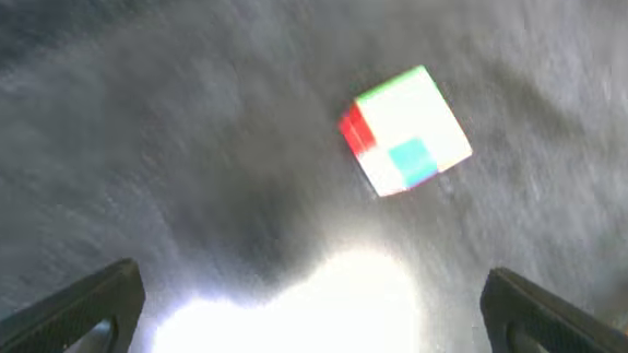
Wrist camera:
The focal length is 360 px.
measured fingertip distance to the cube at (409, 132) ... 13.4 centimeters
